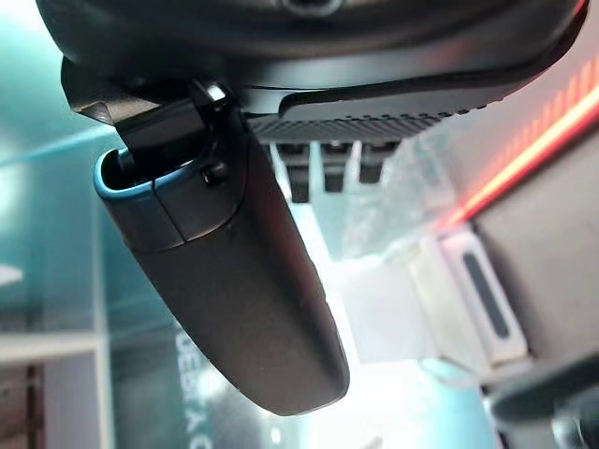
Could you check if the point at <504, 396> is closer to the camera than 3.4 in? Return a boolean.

false

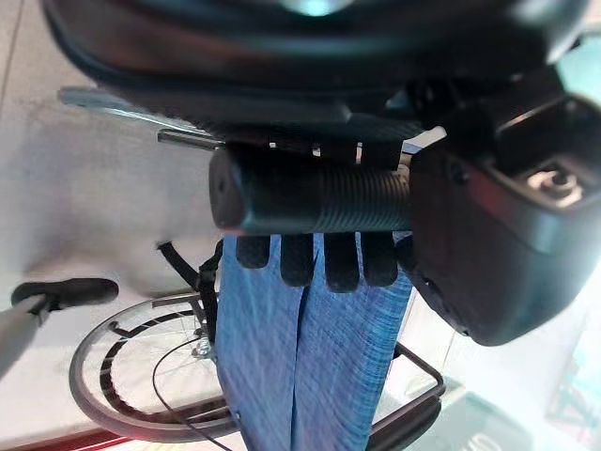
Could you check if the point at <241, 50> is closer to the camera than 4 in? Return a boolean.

true

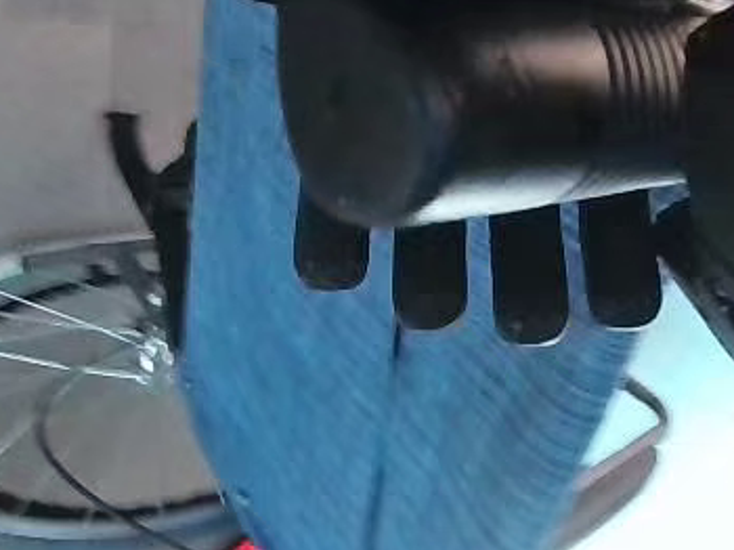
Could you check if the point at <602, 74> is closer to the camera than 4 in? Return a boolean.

true

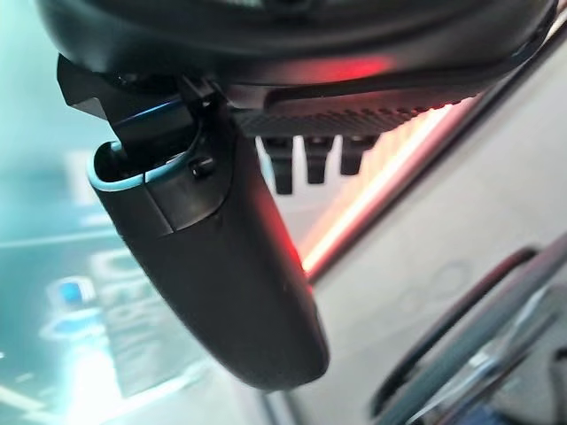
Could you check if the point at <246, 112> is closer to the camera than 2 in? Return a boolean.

false

